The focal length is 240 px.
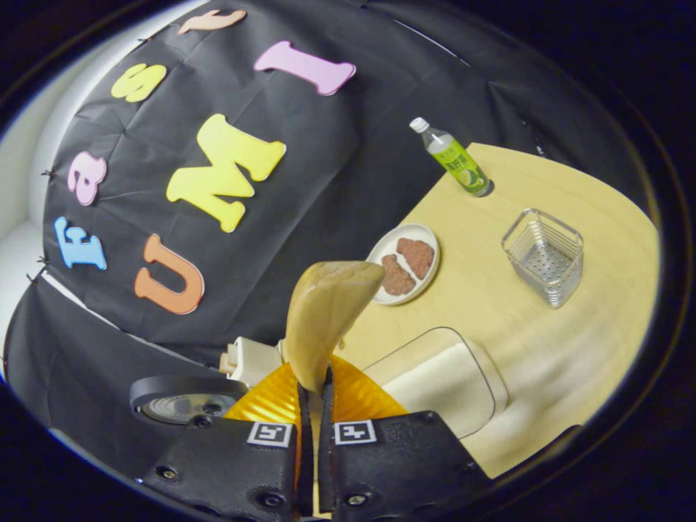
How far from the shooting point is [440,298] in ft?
1.307

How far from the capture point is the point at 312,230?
71.3cm

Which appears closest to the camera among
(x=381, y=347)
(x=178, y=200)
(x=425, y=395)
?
(x=425, y=395)

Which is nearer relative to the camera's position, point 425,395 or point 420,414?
point 420,414

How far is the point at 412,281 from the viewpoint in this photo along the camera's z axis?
0.459m

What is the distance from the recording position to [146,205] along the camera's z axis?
552 mm

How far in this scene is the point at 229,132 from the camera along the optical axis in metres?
0.529

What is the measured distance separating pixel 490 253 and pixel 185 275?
89.3cm

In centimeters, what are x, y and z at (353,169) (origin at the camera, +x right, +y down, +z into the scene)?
(2.4, -30.6, 63.8)

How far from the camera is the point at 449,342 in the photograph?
0.312 meters

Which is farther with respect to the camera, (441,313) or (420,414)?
(441,313)

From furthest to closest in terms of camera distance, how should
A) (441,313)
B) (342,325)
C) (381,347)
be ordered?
(381,347)
(441,313)
(342,325)

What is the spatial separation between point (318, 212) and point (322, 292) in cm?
63.6

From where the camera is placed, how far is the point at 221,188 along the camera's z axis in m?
0.610

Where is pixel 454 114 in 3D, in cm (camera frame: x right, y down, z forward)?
(37.4, -53.2, 55.0)

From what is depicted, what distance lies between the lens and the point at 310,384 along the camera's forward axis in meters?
0.099

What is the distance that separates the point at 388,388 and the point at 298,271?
53.3 centimetres

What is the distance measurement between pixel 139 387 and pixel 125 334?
2.617 ft

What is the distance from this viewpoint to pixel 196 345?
2.433 ft

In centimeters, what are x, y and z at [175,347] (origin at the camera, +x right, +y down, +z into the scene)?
(-70.9, 42.2, 71.2)

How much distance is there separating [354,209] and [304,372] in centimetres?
64.9

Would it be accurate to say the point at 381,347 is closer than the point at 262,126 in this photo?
Yes

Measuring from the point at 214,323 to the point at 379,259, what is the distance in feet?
2.216
